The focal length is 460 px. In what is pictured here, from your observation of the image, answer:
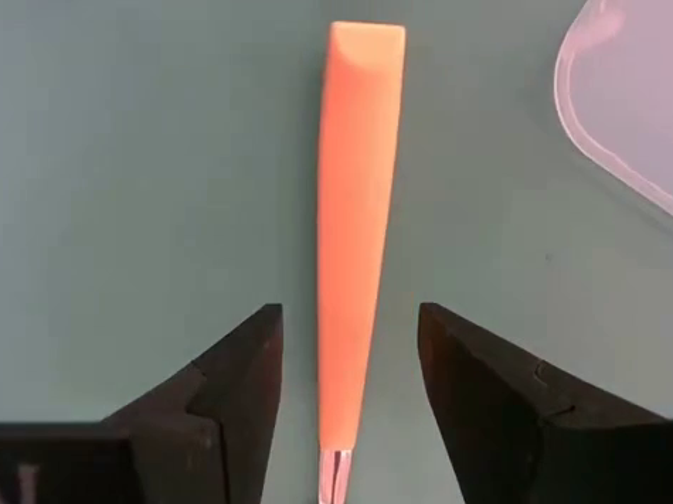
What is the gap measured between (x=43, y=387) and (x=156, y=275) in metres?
0.052

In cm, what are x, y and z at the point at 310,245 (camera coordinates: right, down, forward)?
(-0.8, -0.2, 13.8)

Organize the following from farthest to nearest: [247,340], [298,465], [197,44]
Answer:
1. [298,465]
2. [197,44]
3. [247,340]

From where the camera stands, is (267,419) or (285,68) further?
(285,68)

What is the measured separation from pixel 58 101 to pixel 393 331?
0.118m

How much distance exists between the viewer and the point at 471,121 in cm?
13.5

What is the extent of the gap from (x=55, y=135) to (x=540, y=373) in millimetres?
135

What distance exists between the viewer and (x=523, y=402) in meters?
0.067

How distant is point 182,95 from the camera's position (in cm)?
12.8

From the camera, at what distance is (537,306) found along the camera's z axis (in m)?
0.145

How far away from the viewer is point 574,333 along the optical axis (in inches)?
5.81

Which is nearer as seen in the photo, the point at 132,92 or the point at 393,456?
the point at 132,92

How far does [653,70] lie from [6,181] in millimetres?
188

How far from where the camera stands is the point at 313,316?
142 mm

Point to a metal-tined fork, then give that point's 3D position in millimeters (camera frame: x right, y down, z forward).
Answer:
(354, 210), at (5, -11, 123)

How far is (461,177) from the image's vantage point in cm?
13.8

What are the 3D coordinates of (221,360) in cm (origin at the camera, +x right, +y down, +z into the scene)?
(-1.9, 1.8, 7.4)

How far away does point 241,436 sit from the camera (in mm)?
64
